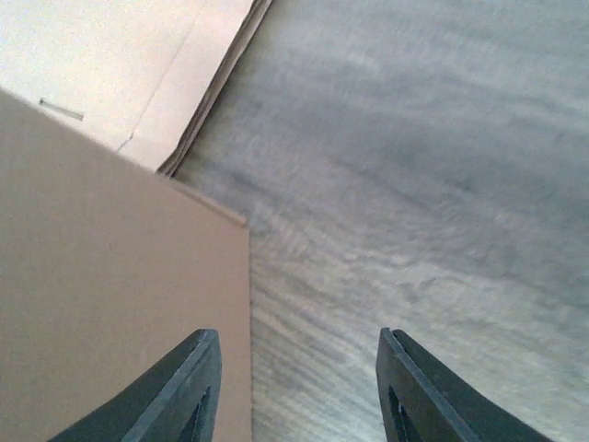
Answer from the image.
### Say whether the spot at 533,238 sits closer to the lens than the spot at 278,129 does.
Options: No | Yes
Yes

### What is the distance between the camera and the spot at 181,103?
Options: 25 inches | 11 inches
11 inches

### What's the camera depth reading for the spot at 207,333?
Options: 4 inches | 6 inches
4 inches

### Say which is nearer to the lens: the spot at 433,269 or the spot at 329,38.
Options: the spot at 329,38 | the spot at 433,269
the spot at 433,269

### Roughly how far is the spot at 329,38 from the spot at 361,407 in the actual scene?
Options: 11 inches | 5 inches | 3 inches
11 inches

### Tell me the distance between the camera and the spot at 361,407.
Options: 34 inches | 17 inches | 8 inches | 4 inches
8 inches

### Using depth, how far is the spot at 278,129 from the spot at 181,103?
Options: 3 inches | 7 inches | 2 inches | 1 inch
3 inches

